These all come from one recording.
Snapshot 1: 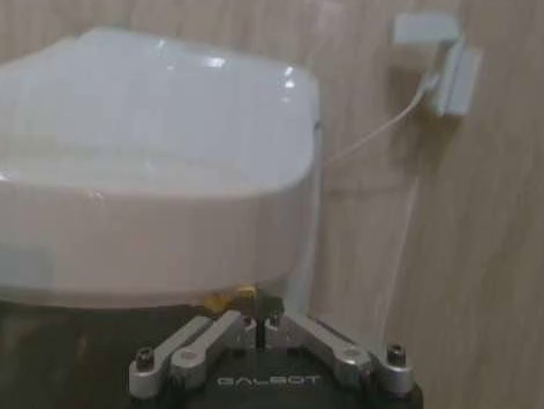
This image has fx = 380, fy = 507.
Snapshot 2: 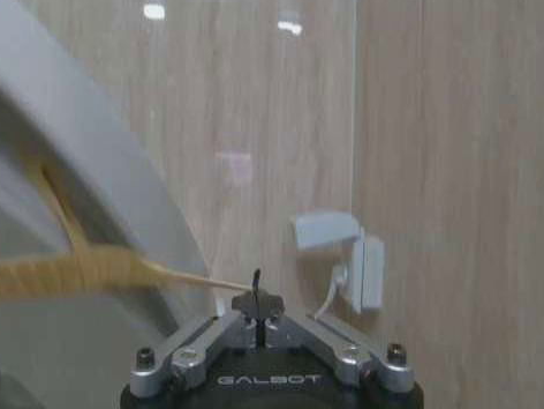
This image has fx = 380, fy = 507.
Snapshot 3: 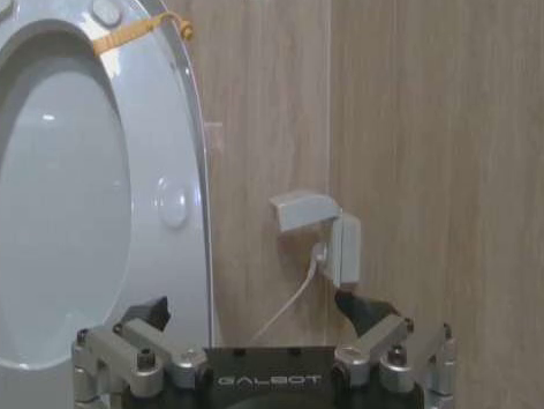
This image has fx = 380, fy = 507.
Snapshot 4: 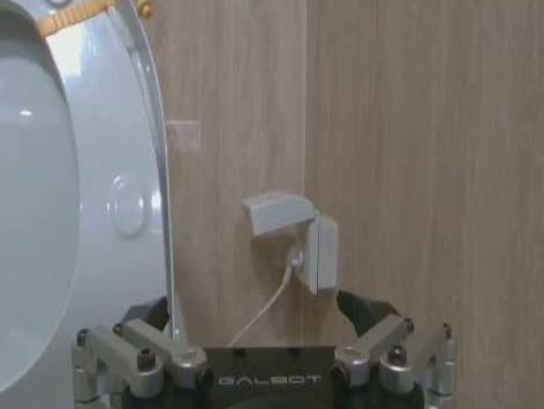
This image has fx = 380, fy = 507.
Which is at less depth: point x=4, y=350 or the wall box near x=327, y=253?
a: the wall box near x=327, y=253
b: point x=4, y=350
b
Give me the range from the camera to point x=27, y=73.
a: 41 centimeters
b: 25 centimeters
a
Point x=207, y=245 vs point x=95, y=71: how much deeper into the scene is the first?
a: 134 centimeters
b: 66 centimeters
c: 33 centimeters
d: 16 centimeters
c
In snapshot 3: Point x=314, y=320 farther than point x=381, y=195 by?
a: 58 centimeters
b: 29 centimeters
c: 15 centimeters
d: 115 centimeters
c
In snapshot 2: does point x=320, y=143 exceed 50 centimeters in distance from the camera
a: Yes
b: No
a
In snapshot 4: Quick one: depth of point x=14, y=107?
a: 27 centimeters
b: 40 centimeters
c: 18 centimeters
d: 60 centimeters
b
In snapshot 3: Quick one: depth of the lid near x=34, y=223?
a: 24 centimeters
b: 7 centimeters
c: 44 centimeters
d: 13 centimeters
c
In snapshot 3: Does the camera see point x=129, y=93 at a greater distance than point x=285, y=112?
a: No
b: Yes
a
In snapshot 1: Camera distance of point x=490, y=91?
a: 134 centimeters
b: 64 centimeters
b
